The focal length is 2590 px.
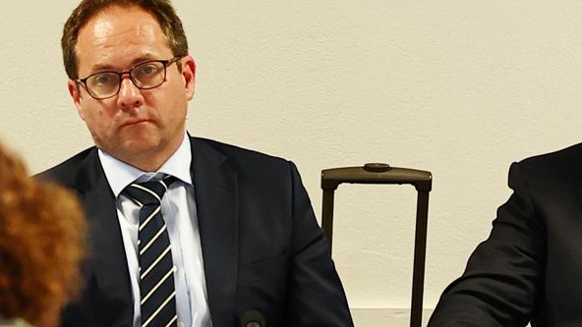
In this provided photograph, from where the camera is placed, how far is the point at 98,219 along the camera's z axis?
551 cm

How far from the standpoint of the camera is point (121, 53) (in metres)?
5.61

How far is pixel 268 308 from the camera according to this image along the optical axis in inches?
219

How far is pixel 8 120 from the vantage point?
7488mm

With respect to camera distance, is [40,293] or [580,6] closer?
[40,293]

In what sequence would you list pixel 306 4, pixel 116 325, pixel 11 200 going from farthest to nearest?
1. pixel 306 4
2. pixel 116 325
3. pixel 11 200

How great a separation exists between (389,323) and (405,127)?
0.57 m

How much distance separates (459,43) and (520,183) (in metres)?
1.56

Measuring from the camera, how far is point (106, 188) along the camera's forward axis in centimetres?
559

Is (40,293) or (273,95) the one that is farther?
(273,95)

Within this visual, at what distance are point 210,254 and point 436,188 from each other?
6.89 ft

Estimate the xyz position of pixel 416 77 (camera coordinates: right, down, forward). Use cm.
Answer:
(36, -25, 749)

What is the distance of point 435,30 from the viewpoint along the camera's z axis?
24.5ft

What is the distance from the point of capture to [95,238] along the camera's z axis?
5452 mm

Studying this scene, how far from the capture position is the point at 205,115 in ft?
24.6

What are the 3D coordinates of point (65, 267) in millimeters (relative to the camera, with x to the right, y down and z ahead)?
(-255, 118, 2923)

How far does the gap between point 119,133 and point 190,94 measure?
310 millimetres

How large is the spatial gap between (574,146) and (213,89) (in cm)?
177

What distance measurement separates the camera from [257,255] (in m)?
5.58

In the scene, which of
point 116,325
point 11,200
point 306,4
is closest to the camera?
point 11,200

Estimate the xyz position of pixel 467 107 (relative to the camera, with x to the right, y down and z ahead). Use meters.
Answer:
(0.51, -0.16, 7.49)

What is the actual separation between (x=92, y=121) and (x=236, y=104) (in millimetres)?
1864

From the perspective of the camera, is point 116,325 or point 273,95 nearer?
point 116,325
